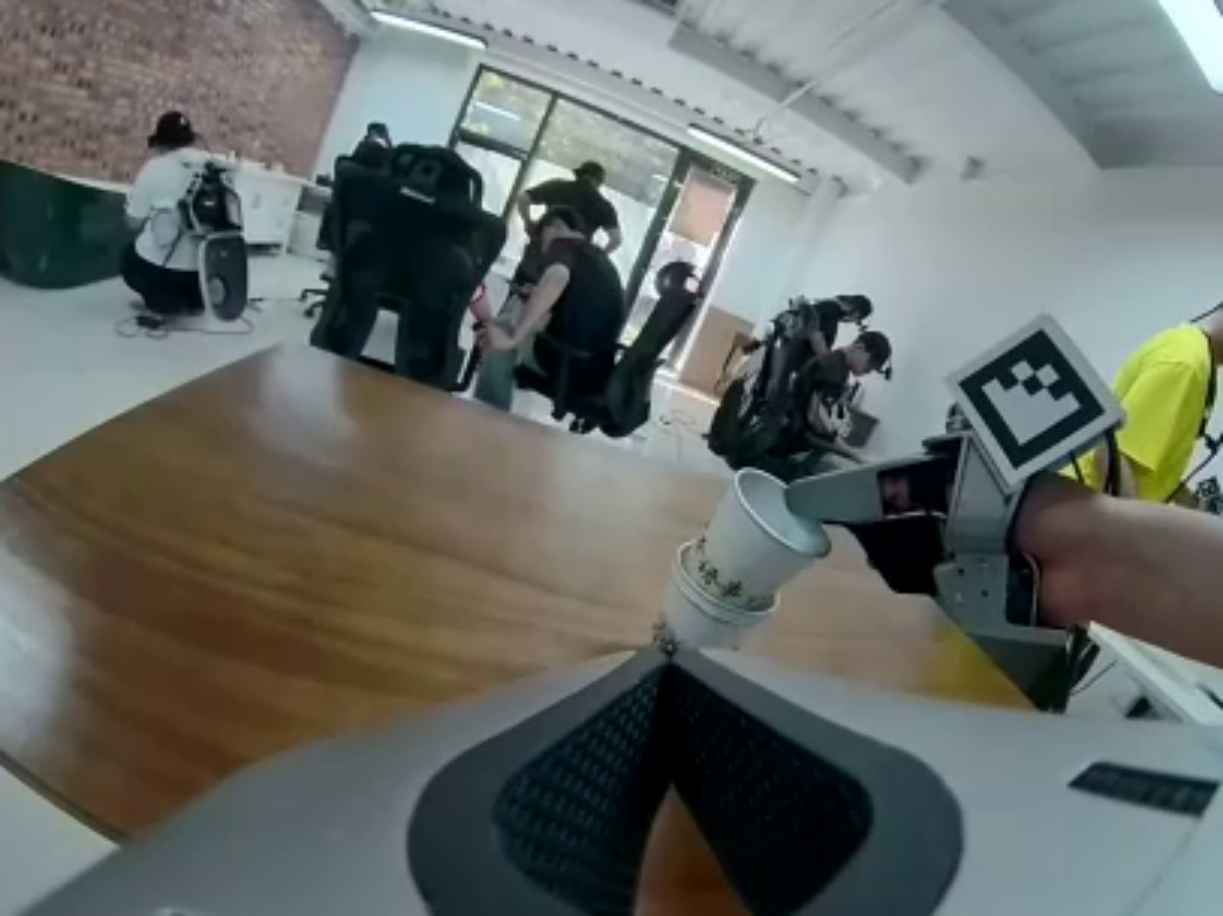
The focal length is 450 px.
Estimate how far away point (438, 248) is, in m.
1.178
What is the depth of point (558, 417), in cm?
210.7
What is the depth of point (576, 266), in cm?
179.3
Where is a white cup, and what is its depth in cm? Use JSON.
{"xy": [757, 546], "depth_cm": 24.4}
